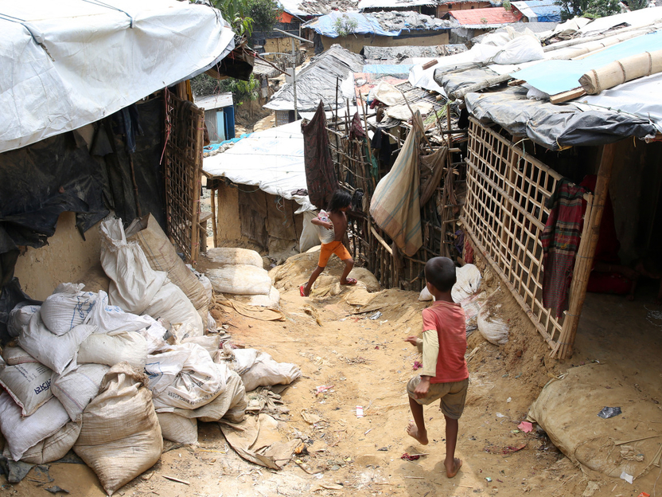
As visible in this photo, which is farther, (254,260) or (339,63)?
(339,63)

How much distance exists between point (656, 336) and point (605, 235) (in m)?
1.04

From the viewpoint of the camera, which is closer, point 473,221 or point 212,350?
point 212,350

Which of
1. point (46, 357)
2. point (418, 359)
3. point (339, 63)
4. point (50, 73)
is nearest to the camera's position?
point (50, 73)

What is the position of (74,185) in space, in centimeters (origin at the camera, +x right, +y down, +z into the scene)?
(-206, -51, 436)

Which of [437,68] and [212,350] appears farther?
[437,68]

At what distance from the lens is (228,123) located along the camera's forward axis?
24211 millimetres

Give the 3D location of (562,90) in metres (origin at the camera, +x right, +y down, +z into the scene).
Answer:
(1.66, -1.13, 3.93)

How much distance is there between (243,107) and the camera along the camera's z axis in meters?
26.5

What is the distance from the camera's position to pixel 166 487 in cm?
304

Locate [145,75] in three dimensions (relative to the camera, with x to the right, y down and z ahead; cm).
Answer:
(-127, -118, 370)

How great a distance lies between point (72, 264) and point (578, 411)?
12.8ft

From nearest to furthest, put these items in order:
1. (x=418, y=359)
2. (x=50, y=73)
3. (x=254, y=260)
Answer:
(x=50, y=73) → (x=418, y=359) → (x=254, y=260)

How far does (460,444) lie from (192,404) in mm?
1796

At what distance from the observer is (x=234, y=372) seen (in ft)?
12.2

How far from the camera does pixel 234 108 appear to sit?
25.5m

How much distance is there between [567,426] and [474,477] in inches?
26.2

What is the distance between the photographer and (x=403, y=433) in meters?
3.91

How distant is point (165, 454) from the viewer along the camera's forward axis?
3.27 m

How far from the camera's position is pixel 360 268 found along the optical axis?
8606 millimetres

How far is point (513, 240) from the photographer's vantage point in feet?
15.1

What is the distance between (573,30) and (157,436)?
9322 mm

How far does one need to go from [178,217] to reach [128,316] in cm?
216
